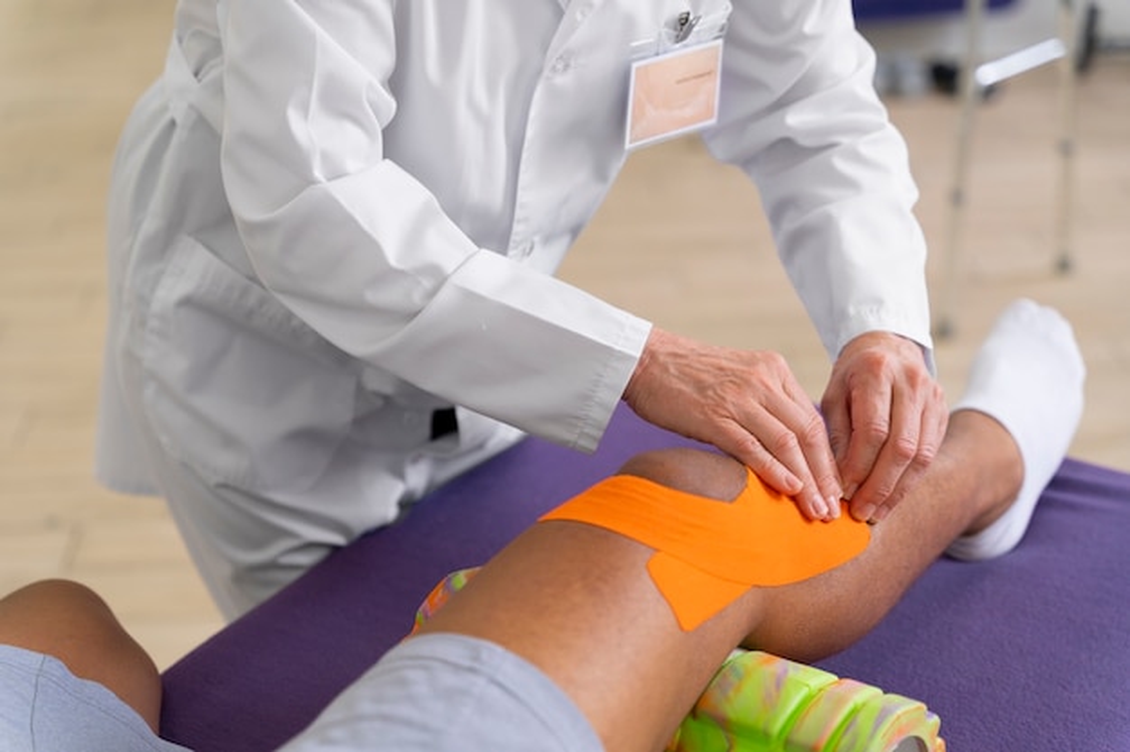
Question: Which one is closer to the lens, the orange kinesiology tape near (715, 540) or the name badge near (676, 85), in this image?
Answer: the orange kinesiology tape

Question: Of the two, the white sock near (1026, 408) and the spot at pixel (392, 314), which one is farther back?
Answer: the white sock near (1026, 408)

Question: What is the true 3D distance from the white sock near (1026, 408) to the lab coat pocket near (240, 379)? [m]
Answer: around 0.59 m

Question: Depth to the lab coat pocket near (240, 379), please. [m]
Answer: around 1.63 m

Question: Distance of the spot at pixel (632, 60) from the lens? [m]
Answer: around 1.54 m

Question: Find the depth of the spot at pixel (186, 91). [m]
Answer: around 1.58 m

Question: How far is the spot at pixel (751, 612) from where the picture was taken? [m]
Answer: around 1.38 m

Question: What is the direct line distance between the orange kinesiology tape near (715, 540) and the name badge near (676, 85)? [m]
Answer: around 0.38 m

